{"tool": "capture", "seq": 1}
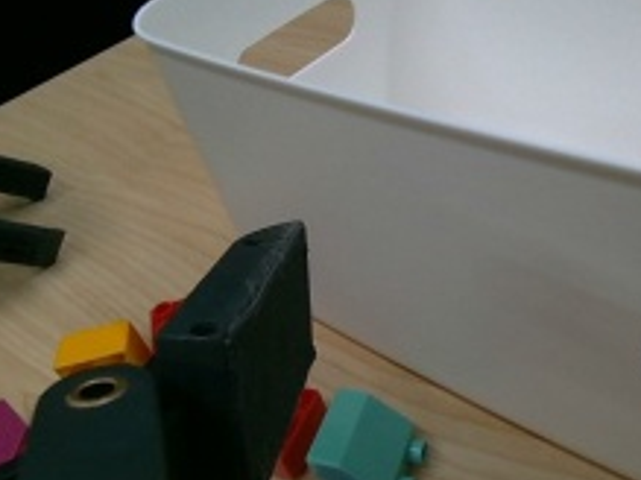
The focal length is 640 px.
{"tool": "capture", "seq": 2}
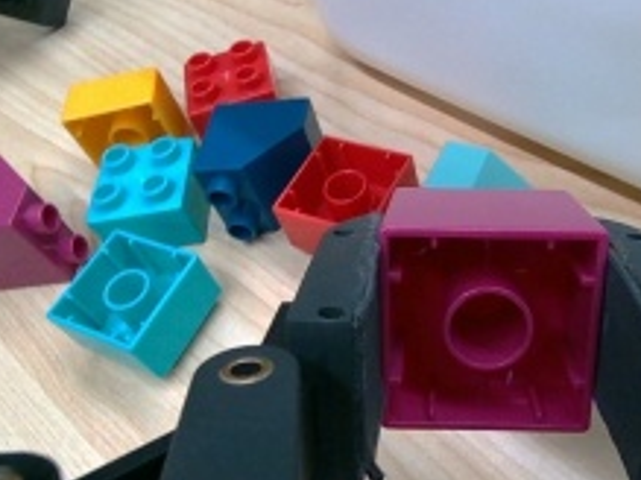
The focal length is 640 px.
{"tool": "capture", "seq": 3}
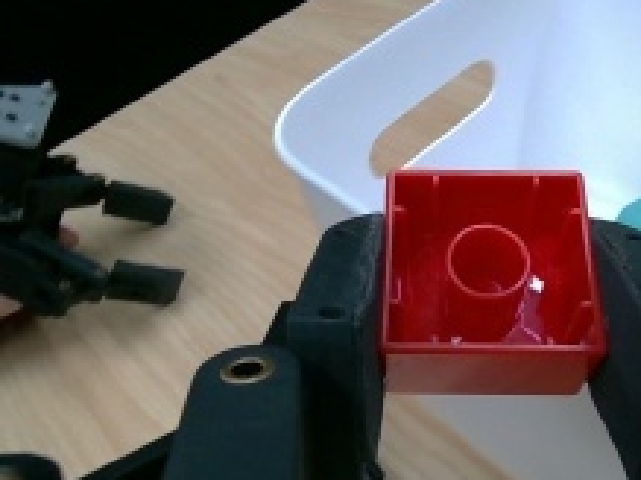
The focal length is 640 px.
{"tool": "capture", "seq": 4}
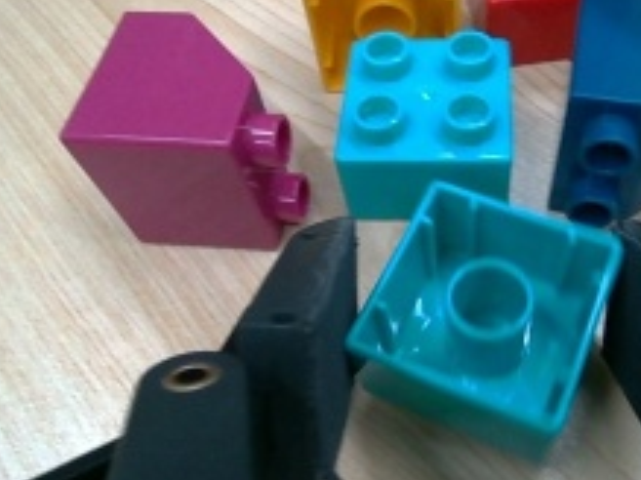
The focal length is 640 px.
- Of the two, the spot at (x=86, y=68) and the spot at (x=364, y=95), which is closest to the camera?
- The spot at (x=364, y=95).
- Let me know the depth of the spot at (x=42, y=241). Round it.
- It's about 0.14 m away.
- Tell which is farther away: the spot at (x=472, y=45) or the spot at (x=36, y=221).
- That's the spot at (x=36, y=221).
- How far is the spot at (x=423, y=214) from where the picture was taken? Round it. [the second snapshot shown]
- The spot at (x=423, y=214) sits about 0.10 m away.
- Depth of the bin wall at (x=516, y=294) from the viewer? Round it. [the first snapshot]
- Roughly 0.18 m from the viewpoint.
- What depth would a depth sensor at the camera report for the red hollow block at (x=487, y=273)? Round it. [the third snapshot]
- It's roughly 0.10 m from the lens.
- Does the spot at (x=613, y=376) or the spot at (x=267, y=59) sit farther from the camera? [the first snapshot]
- My answer is the spot at (x=267, y=59).
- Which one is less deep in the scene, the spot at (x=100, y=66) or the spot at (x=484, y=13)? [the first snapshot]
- I'd say the spot at (x=484, y=13).
